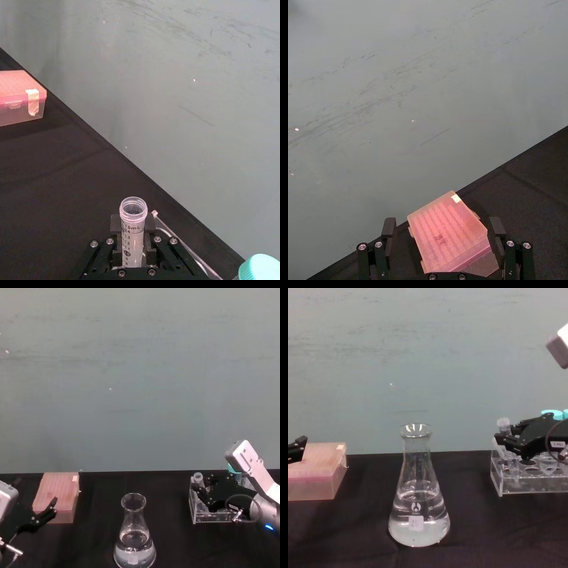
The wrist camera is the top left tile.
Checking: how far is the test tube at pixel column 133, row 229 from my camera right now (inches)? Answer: 5.7 inches.
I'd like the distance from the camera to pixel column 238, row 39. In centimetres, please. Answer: 55.9 centimetres.
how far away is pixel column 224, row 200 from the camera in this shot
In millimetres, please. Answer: 699 millimetres.
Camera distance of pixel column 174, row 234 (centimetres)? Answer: 29.4 centimetres.
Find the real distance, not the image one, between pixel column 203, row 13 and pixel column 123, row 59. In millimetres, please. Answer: 290 millimetres.
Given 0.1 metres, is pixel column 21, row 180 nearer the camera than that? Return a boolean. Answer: False
